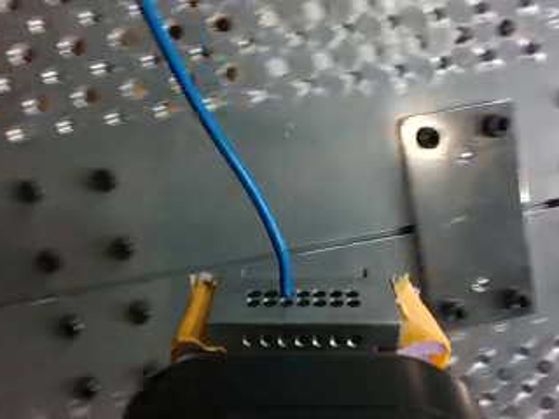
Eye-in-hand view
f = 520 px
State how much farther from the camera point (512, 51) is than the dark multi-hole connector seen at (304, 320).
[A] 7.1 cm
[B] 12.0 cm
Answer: [B] 12.0 cm
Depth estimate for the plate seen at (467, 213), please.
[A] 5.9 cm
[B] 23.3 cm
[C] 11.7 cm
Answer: [B] 23.3 cm
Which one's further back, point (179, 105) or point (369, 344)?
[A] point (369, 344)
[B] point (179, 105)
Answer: [B] point (179, 105)
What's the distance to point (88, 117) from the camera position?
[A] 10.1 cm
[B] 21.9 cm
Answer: [B] 21.9 cm
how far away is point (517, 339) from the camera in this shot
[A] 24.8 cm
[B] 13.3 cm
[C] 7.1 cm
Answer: [A] 24.8 cm
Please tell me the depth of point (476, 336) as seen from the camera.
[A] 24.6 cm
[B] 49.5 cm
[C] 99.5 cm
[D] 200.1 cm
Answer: [A] 24.6 cm
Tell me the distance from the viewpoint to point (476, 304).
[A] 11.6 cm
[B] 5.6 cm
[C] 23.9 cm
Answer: [C] 23.9 cm
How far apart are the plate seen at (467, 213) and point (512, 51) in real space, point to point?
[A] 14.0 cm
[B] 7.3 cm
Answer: [B] 7.3 cm
